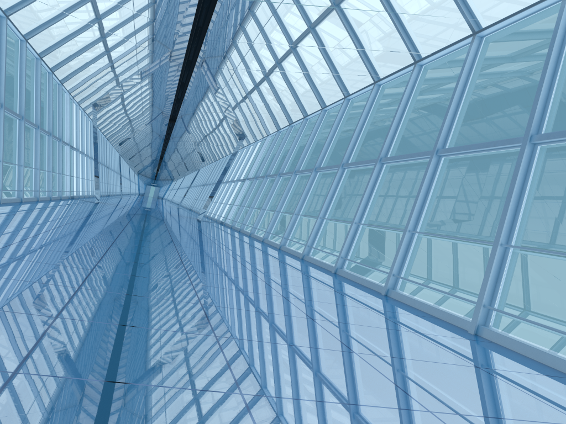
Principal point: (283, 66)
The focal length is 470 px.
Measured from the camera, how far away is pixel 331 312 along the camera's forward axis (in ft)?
15.4

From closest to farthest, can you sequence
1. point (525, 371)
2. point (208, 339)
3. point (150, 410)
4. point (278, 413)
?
point (150, 410) < point (278, 413) < point (208, 339) < point (525, 371)

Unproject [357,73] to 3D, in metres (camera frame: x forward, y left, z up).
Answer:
(11.04, -1.75, -0.16)

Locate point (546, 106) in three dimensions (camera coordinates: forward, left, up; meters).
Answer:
(5.86, -3.30, -0.50)

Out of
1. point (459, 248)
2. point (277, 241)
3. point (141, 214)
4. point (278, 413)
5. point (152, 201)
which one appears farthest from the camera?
point (152, 201)

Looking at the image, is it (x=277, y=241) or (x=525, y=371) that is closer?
(x=525, y=371)

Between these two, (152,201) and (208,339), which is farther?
(152,201)

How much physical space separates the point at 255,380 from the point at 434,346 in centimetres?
222

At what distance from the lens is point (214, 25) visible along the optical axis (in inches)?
301

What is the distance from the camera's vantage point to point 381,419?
222 centimetres

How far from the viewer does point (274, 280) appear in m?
6.23

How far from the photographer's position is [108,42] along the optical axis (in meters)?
10.8

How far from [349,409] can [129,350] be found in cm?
120

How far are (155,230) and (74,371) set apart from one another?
961cm

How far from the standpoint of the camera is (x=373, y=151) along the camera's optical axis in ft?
112

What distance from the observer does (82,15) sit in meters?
9.52

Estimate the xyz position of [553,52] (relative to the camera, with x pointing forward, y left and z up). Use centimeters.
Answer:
(610, -353, 18)

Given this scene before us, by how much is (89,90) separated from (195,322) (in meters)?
16.6

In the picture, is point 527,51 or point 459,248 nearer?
point 459,248

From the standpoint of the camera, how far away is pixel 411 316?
17.4ft

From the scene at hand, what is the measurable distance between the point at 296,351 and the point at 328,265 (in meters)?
6.38

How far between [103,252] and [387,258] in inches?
1178

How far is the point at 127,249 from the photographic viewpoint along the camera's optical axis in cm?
680
